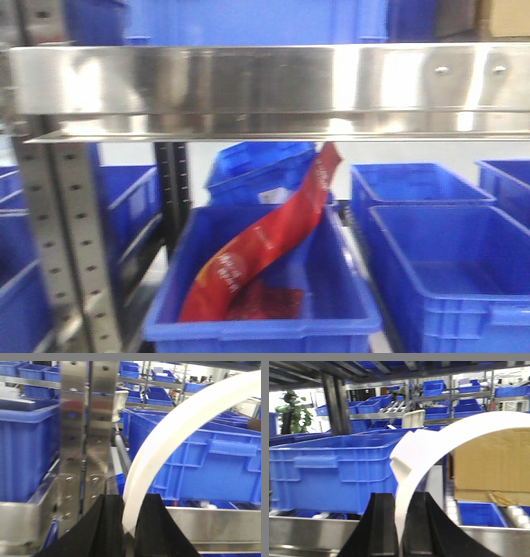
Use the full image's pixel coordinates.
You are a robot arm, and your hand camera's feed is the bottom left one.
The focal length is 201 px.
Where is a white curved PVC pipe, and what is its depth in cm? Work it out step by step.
Position in the image: (171, 431)
Edges: (123, 501), (242, 373)
Apparent size = √((242 - 123)² + (501 - 373)²) = 175 px
Actual size ≈ 8.3 cm
Depth = focal length · actual size / apparent size = 201 · 8.3 / 175 = 9.5 cm
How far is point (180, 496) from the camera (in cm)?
45.3
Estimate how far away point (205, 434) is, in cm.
39.6
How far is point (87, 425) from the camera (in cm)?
41.9
